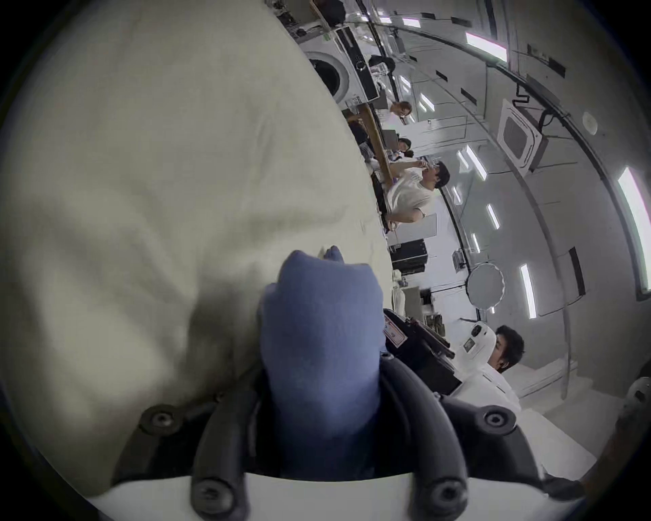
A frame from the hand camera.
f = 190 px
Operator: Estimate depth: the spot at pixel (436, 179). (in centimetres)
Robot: 144.4
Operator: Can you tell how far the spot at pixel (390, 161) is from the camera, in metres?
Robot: 2.026
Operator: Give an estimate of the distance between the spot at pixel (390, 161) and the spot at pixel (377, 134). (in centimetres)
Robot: 88.1
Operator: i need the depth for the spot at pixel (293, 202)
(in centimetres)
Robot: 14.1
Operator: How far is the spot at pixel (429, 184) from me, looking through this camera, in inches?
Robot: 58.8
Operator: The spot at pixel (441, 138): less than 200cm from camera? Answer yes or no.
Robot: no
